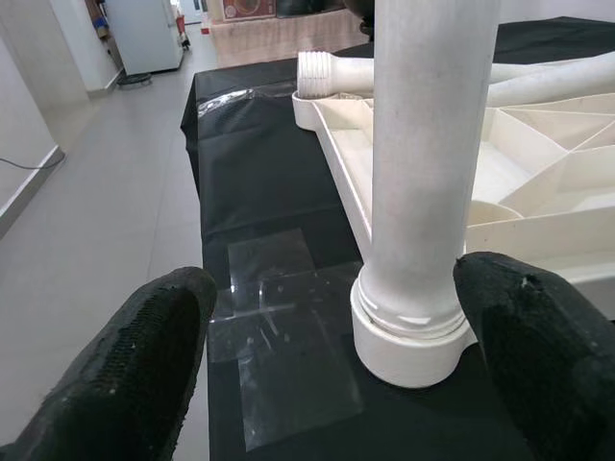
**Question:** How much distance separates the camera from point [418, 58]?
**Answer:** 11.1 cm

**Question:** Depth reading at point [217, 346]?
**Answer:** 20.8 cm

**Question:** Has point [590, 169] got more than 40 cm of space between it and the camera?
**Answer:** No

**Question:** I'd like the distance from the camera to point [522, 360].
**Answer:** 7.1 cm

**Question:** Camera-to-point [451, 367] range?
**Answer:** 17.7 cm

**Question:** Compute the depth of point [328, 334] in camera coordinates.
**Answer:** 21.0 cm

**Question:** Tell me how far into the scene point [234, 170] sits, measured from the camera.
**Answer:** 38.7 cm

**Question:** Distance between point [418, 58] and point [328, 334] please
**Answer:** 14.7 cm

